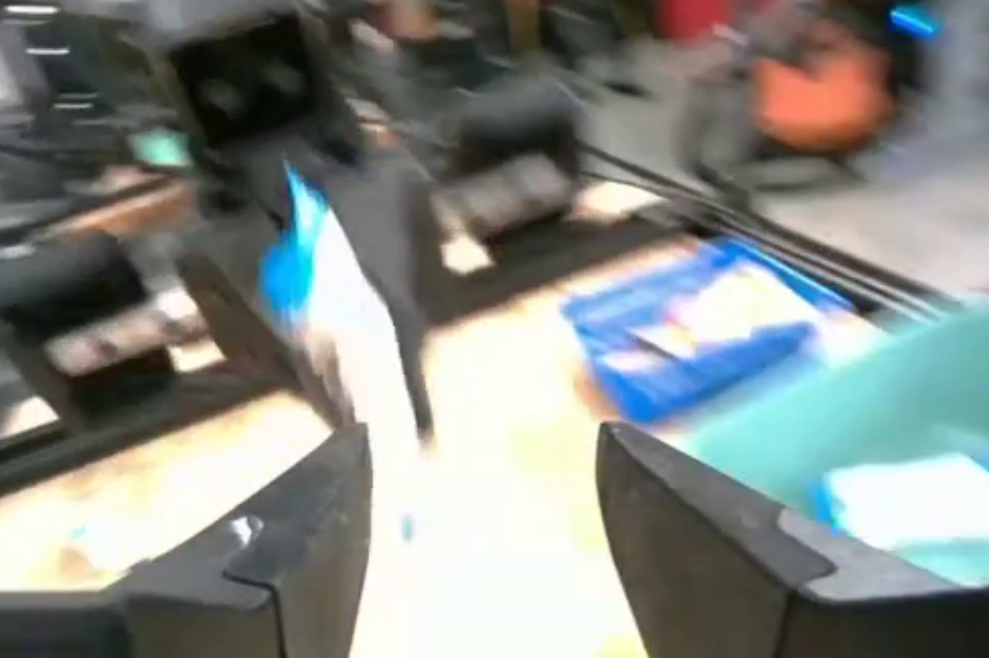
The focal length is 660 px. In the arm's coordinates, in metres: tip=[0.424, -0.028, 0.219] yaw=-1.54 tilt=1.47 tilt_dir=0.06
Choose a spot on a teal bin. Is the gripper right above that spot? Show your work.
Teal bin: pixel (971, 387)
Going straight down, the gripper lands: below the picture
Gap right in the picture ≈ 0.229 m
Gap up in the picture ≈ 0.206 m
Picture right, in the arm's axes = (cos(yaw), sin(yaw)) = (cos(-1.54), sin(-1.54)) = (0.031, -1.000)
Picture up, in the arm's axes = (-sin(yaw), cos(yaw)) = (1.000, 0.031)
Move = gap right × picture right + gap up × picture up = 0.229 × (0.031, -1.000) + 0.206 × (1.000, 0.031) = (0.213, -0.223) m
Target = tip + move = (0.424, -0.028) + (0.213, -0.223) = (0.637, -0.251) m
Length of the move = √(0.213² + (-0.223)²) = 0.308 m
Lined up (within 0.02 m)? 0.308 ≥ 0.02, so no
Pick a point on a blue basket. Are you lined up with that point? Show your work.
Blue basket: pixel (655, 389)
Going straight down, the gripper lands: below the picture
Gap right in the picture ≈ 0.082 m
Gap up in the picture ≈ 0.270 m
Picture right, in the arm's axes = (cos(yaw), sin(yaw)) = (cos(-1.54), sin(-1.54)) = (0.031, -1.000)
Picture up, in the arm's axes = (-sin(yaw), cos(yaw)) = (1.000, 0.031)
Move = gap right × picture right + gap up × picture up = 0.082 × (0.031, -1.000) + 0.270 × (1.000, 0.031) = (0.273, -0.074) m
Target = tip + move = (0.424, -0.028) + (0.273, -0.074) = (0.697, -0.102) m
Length of the move = √(0.273² + (-0.074)²) = 0.283 m
Lined up (within 0.02 m)? 0.283 ≥ 0.02, so no
